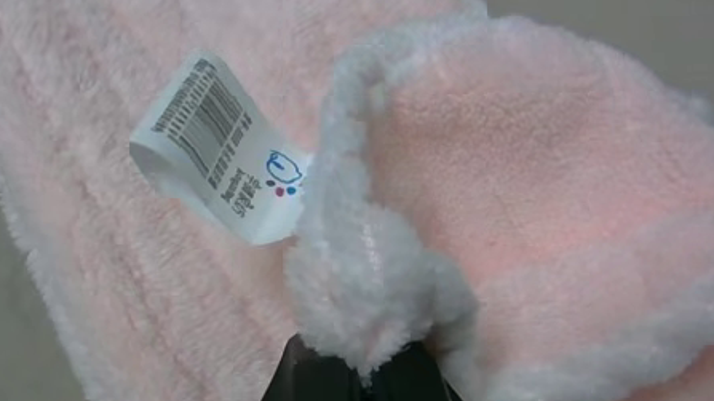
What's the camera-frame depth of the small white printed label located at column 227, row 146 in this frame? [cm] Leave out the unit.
10
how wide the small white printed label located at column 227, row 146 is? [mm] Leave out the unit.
27
